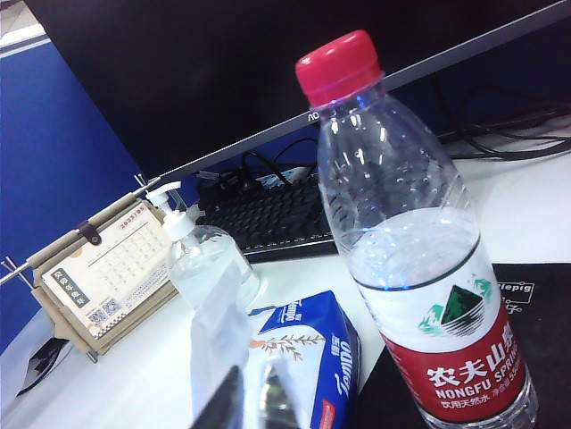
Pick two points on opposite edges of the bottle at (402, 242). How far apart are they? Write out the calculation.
Actual size ≈ 5.7 cm
Edge pixels: (345, 263), (474, 218)
Size in the image = √((474 − 345)² + (263 − 218)²) = 137 px
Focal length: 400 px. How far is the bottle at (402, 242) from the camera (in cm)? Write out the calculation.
Distance = focal length × actual size ÷ size in the image = 400 × 5.7 ÷ 137 = 16.6 cm
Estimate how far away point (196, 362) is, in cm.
25.6
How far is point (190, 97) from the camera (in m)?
0.539
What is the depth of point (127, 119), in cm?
59.8
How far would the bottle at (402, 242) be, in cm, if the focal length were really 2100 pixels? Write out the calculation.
Distance = focal length × actual size ÷ size in the image = 2100 × 5.7 ÷ 137 = 87.4 cm
